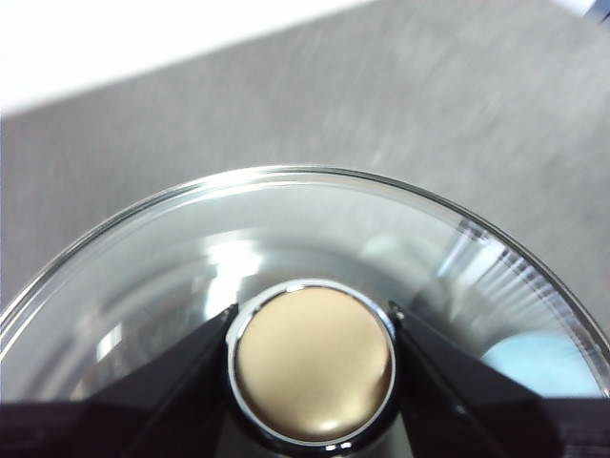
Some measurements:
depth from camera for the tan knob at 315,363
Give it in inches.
3.7 inches.

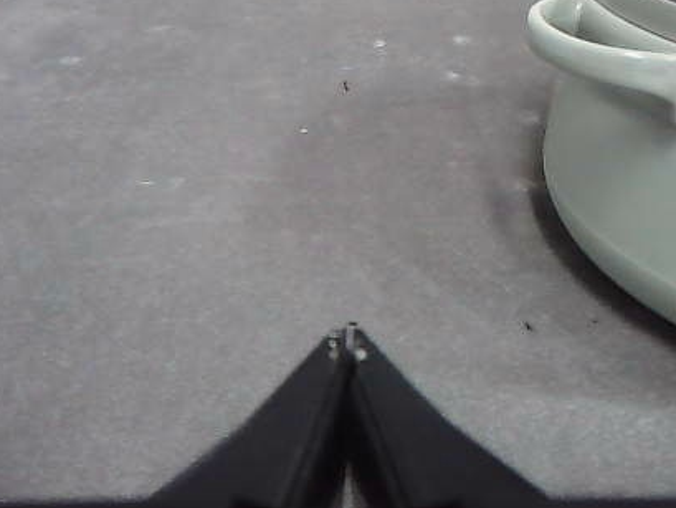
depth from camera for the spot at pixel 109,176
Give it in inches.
16.7 inches.

